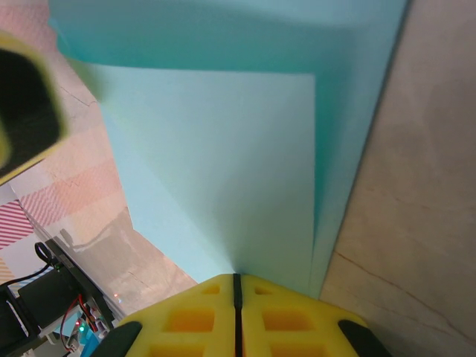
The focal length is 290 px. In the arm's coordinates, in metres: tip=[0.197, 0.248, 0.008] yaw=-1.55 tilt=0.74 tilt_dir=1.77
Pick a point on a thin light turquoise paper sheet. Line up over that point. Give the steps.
Thin light turquoise paper sheet: pixel (336, 42)
Spot straight below the gripper: (244, 284)
Offset right in the image: about 0.020 m
Offset up in the image: about 0.073 m
Image right, in the arm's axes = (cos(yaw), sin(yaw)) = (cos(-1.55), sin(-1.55)) = (0.021, -1.000)
Image up, in the arm's axes = (-sin(yaw), cos(yaw)) = (1.000, 0.021)
Move = offset right * image right + offset up * image up = 0.020 * (0.021, -1.000) + 0.073 * (1.000, 0.021) = (0.073, -0.018) m
Target = tip + move = (0.197, 0.248) + (0.073, -0.018) = (0.270, 0.230) m
Length of the move = sqrt(0.073^2 + (-0.018)^2) = 0.075 m
Lined up already (within 0.02 m)? 0.075 >= 0.02, so no
